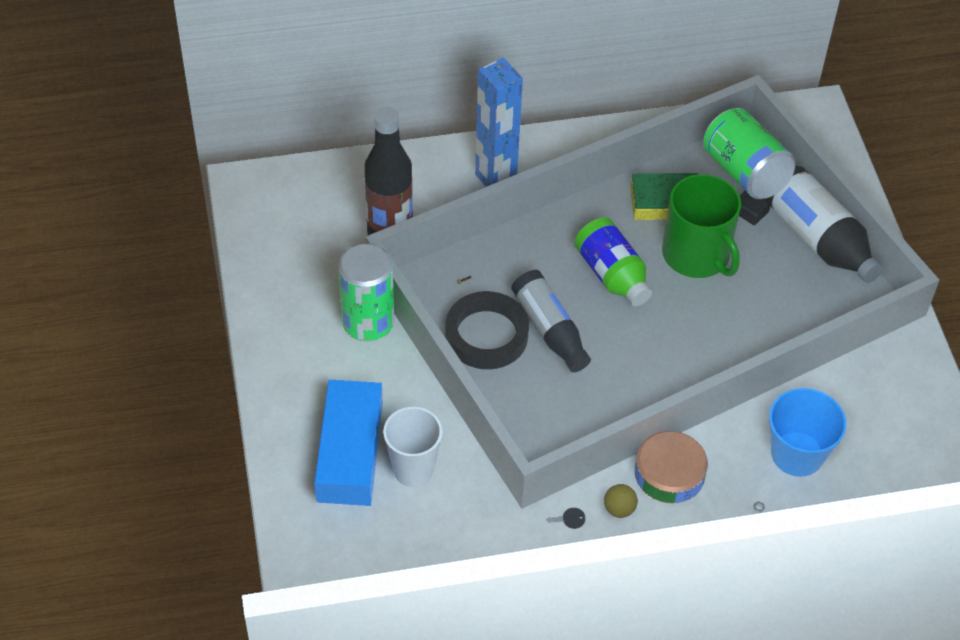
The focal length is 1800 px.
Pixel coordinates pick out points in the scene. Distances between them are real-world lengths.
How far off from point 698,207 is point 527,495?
1.598 feet

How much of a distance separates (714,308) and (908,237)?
1.064m

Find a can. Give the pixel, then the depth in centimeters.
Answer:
[366, 292], 218.1 centimeters

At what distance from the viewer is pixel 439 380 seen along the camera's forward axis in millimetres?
2229

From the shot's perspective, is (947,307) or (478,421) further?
(947,307)

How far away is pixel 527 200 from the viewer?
237.2 centimetres

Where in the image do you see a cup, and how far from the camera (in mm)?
(413,444), 2156 mm

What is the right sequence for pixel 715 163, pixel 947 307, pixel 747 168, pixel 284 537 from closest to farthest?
1. pixel 284 537
2. pixel 747 168
3. pixel 715 163
4. pixel 947 307

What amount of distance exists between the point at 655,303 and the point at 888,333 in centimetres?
29.8

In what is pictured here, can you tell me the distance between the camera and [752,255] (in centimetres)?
236.0

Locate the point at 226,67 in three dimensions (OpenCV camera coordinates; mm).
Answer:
(-340, -338, 2413)

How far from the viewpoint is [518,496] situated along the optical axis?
2.122 m

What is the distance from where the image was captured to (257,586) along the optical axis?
2807mm

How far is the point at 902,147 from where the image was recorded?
3380 millimetres

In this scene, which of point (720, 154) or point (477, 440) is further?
point (720, 154)

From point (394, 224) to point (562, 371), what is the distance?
289 mm

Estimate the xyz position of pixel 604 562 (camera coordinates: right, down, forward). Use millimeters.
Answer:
(104, 202, 1498)

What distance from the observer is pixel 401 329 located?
7.483 feet

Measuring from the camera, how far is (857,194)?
2.332m
